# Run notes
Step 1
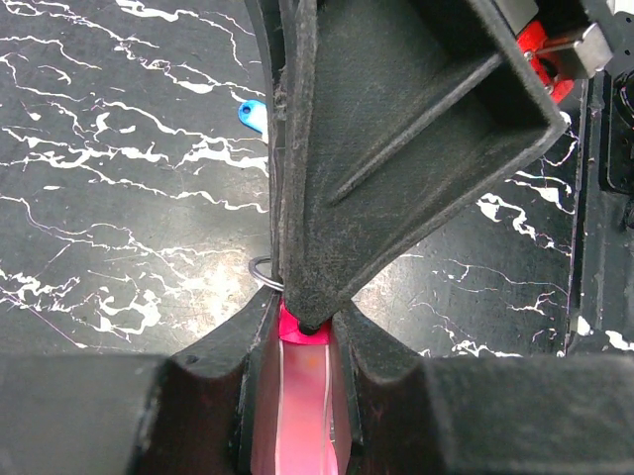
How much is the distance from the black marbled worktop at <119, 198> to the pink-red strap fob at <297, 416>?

Around 22.8 cm

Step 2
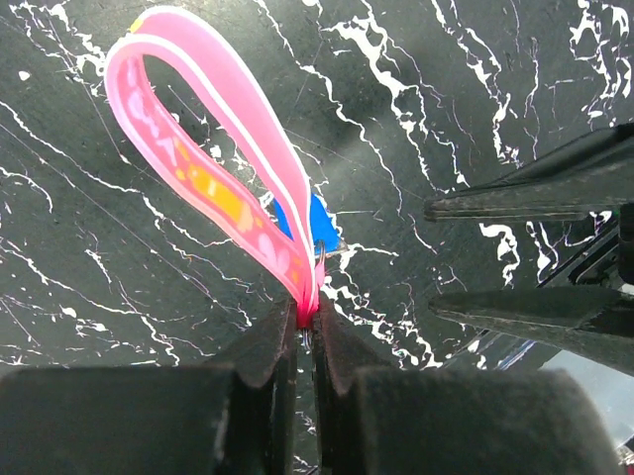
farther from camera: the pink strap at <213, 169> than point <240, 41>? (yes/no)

No

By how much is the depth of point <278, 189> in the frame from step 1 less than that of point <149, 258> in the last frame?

14.6 cm

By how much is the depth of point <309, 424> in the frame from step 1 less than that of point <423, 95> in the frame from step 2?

14.7 cm

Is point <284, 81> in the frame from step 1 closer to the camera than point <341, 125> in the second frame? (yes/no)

Yes

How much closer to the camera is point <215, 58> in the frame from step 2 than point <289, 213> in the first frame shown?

2.4 cm

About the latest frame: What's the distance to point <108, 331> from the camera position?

Around 27.4 cm

